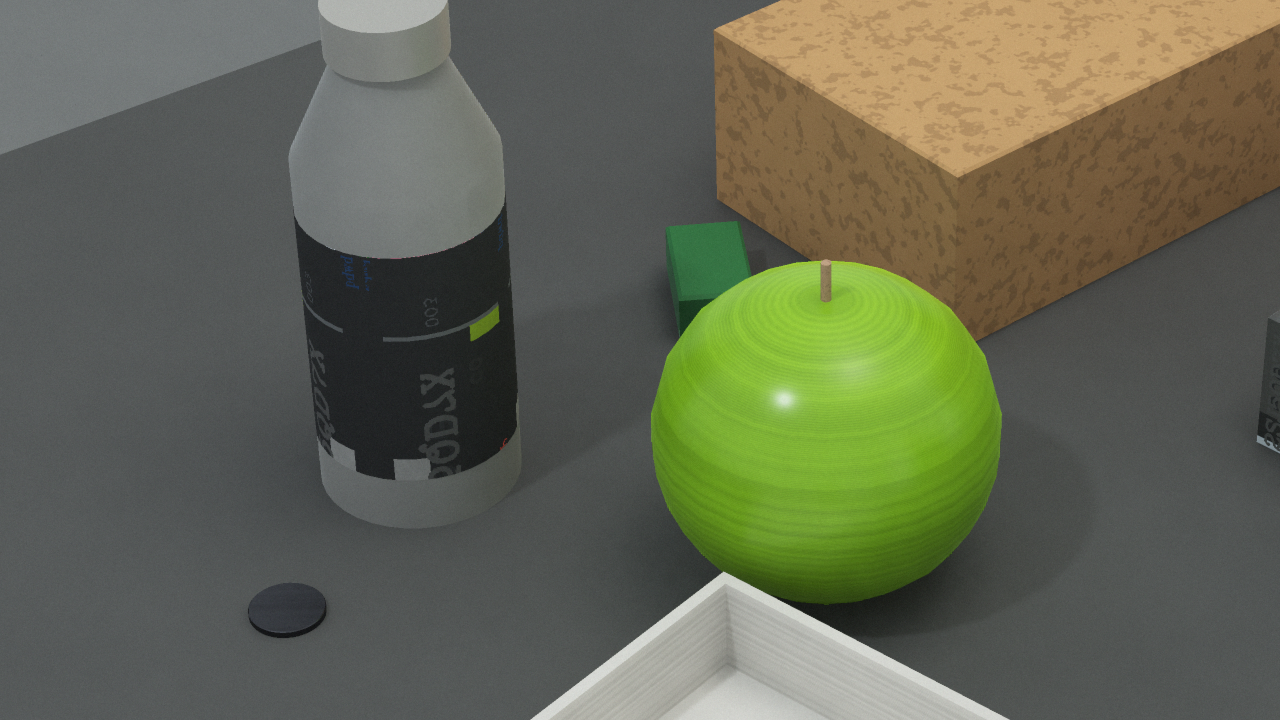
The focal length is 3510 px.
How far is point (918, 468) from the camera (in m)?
0.795
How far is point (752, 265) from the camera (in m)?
0.957
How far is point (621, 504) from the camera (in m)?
0.873
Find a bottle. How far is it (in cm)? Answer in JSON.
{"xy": [405, 272], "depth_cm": 82.3}
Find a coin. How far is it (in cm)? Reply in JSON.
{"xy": [287, 610], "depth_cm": 84.0}
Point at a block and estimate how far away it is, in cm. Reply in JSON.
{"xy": [703, 265], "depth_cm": 93.2}
